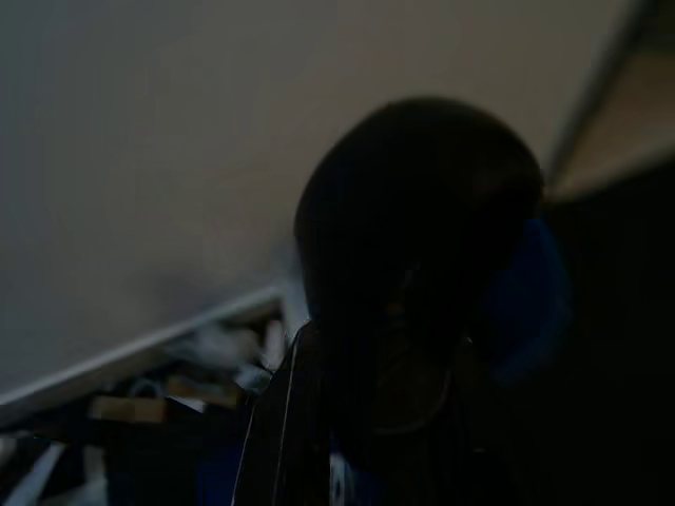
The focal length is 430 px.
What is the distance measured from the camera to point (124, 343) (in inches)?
27.47

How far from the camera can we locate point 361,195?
2.44 inches

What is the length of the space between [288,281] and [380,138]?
677 mm

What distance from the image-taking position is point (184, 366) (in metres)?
0.739

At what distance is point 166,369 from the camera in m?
0.748

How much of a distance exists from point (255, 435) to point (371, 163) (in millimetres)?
44

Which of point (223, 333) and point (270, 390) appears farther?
point (223, 333)

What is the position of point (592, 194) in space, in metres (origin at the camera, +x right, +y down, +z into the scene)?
(0.491, -0.102, 0.822)

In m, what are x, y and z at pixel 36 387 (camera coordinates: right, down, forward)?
(-0.497, 0.231, 0.702)

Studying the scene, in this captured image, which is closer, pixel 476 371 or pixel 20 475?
pixel 476 371

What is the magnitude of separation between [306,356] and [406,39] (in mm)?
437

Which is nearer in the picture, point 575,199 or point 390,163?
point 390,163

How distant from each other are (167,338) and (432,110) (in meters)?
0.741

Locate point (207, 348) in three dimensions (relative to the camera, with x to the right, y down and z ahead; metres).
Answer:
(-0.219, 0.170, 0.718)

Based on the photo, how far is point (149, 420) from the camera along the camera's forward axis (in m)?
0.719

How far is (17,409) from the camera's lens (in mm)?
714

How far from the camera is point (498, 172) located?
0.057 metres

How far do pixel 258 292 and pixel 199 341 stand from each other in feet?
0.427

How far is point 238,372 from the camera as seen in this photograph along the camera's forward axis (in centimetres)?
71.5

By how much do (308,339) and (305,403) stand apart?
0.053 ft

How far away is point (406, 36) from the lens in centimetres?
43.7
